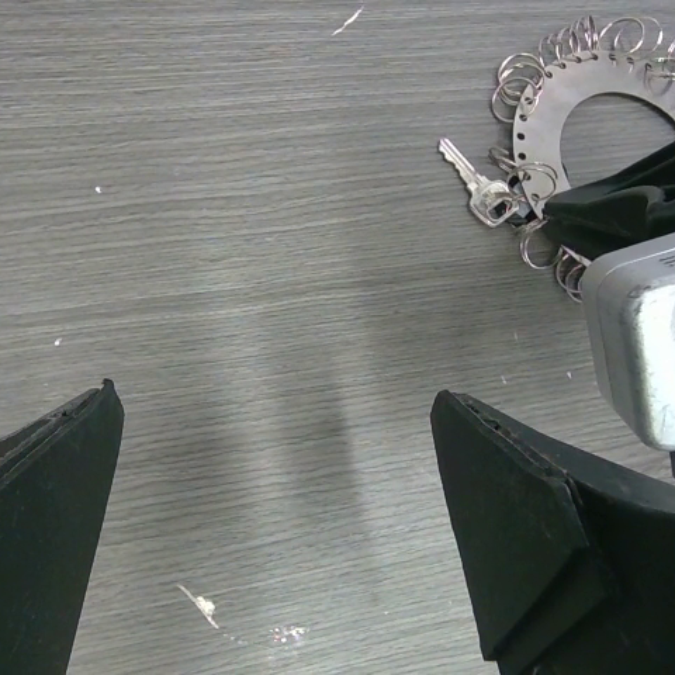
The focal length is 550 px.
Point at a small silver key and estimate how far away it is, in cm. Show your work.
Pixel: (492, 200)
Opposite edges: (438, 147), (508, 217)
Apparent size = √((508 - 438)² + (217 - 147)²) = 99 px
Real size ≈ 5.0 cm
Distance from the camera = focal length × real size / apparent size = 550 × 5.0 / 99 = 27.8 cm
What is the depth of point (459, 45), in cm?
29.7
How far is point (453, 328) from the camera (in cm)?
26.0
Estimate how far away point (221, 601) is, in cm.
22.3
